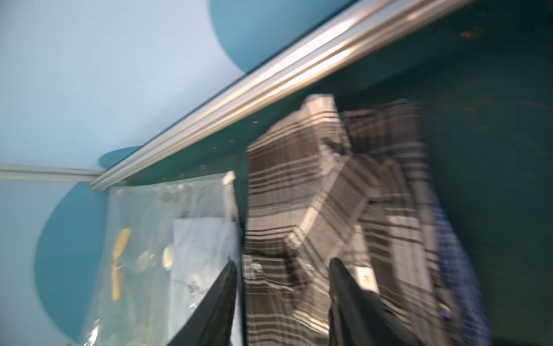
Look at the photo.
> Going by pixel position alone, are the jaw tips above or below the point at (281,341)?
above
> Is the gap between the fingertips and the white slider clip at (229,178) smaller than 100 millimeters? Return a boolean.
false
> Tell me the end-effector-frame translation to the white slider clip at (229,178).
91 millimeters to the left, then 95 millimeters down, then 265 millimeters forward
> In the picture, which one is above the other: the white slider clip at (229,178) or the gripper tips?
the white slider clip at (229,178)
